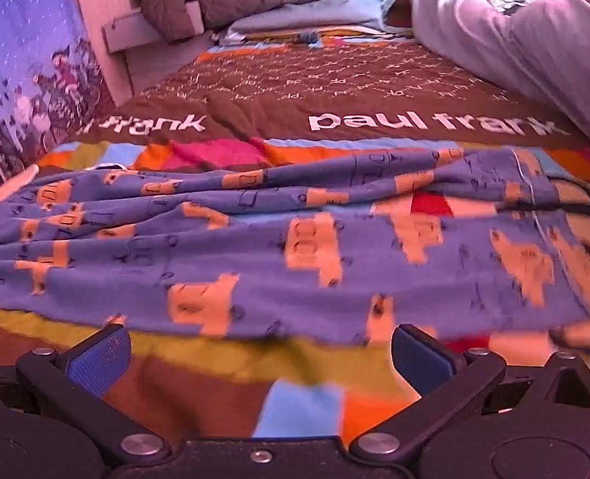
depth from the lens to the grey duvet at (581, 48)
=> I'd estimate 38.9 centimetres.
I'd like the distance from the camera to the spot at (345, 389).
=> Roughly 20.6 centimetres from the viewpoint.
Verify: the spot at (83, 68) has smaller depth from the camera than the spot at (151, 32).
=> Yep
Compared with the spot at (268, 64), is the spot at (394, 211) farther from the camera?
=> Nope
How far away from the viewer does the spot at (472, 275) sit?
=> Roughly 28.8 centimetres from the viewpoint.
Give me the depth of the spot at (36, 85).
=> The spot at (36, 85) sits about 94.3 centimetres away.
